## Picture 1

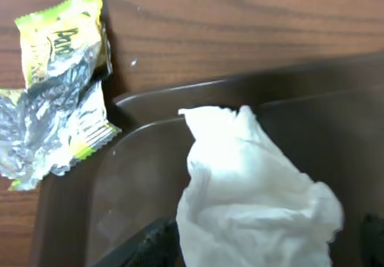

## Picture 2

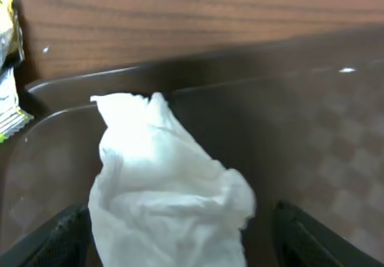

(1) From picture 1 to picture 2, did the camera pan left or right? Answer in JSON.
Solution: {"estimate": "right"}
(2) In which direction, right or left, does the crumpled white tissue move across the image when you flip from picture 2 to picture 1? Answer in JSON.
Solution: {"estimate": "right"}
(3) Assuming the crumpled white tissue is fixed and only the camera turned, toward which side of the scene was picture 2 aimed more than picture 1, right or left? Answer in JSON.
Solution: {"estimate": "right"}
